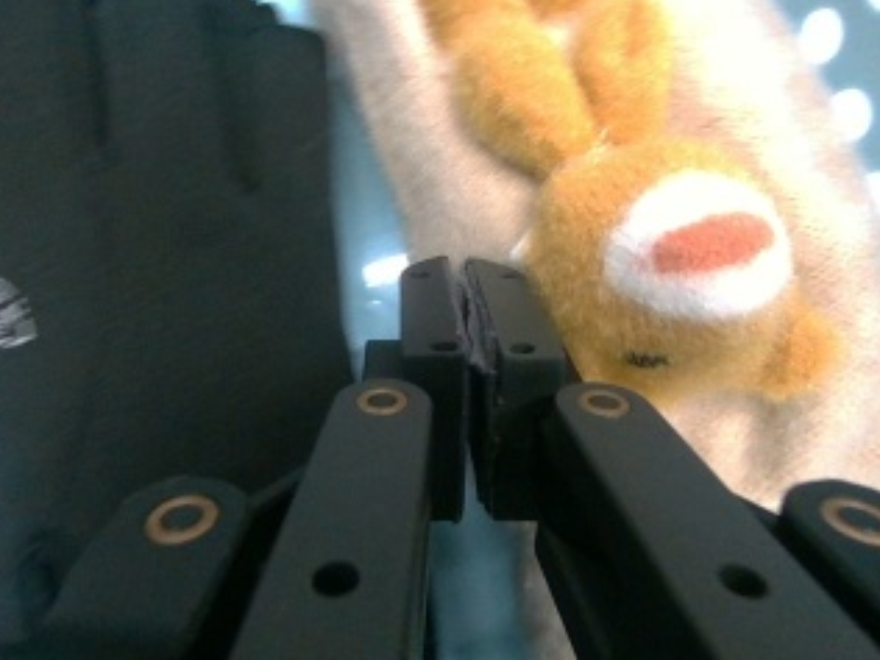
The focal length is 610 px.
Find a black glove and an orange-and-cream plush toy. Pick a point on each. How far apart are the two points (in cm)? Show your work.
Black glove: at (87, 137), depth ≈ 11.6 cm
Orange-and-cream plush toy: at (658, 252), depth ≈ 7.6 cm
Gap in the image plane ≈ 9.8 cm
Depth gap = 11.6 - 7.6 = 4.0 cm
Total distance = sqrt(gap in the image plane^2 + depth gap^2) = sqrt(9.8^2 + 4.0^2) = 10.6 cm
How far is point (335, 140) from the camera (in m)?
0.136
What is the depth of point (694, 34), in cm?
9.6
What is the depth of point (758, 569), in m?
0.050
